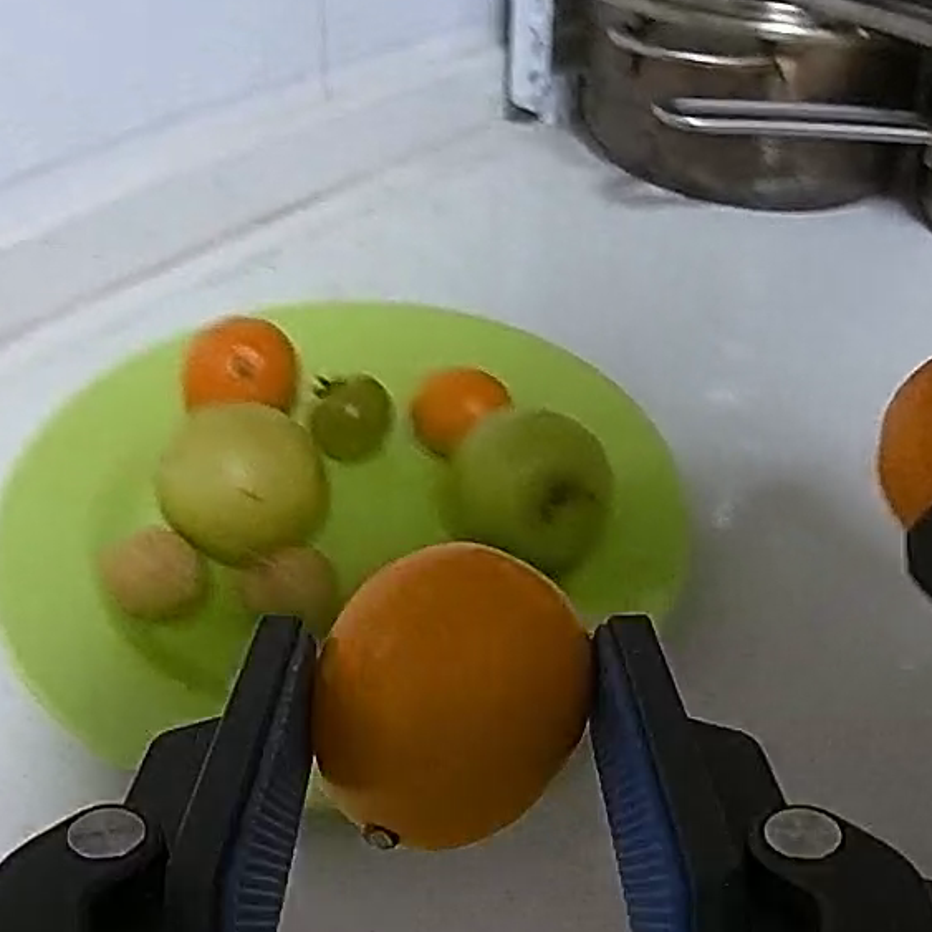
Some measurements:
If you set the smooth orange at (x=459, y=661) next to the larger green fruit at (x=237, y=482) on a table, which would be smaller? -> The smooth orange
In the picture, would the smooth orange at (x=459, y=661) be moved right or left to get to the green plate at (x=110, y=676)? -> Left
Taking the smooth orange at (x=459, y=661) as the reference point, is the larger green fruit at (x=237, y=482) to the right or to the left in the picture? -> Left
So to get the green plate at (x=110, y=676) to the smooth orange at (x=459, y=661), are we moving it closer to the camera or farther from the camera? -> Closer
The smooth orange at (x=459, y=661) stays put; to reach it, must the larger green fruit at (x=237, y=482) move farther from the camera or closer to it? -> Closer
Tell me if the green plate at (x=110, y=676) is up or down from the larger green fruit at (x=237, y=482) in this photo. -> Down
